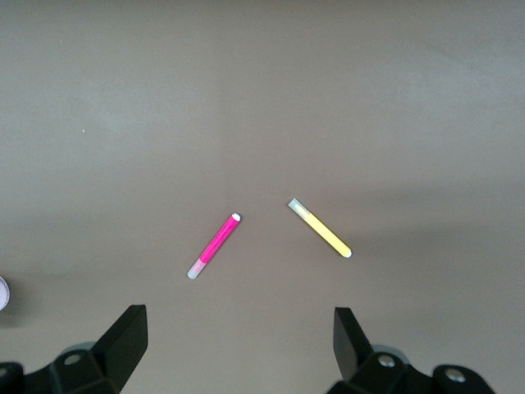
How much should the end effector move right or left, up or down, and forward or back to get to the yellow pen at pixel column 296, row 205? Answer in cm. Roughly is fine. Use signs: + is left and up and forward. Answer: -6, 1, 34
